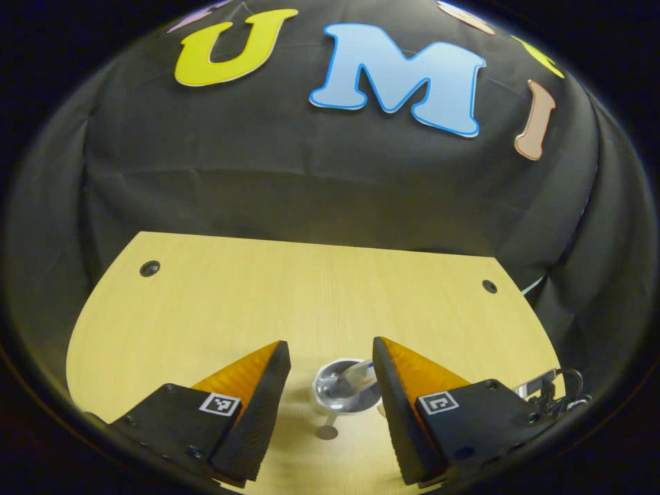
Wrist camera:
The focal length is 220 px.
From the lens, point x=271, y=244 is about 0.613 m away.
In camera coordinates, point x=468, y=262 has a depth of 0.667 m.
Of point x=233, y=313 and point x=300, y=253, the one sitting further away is point x=300, y=253.
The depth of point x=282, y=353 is 0.123 m.
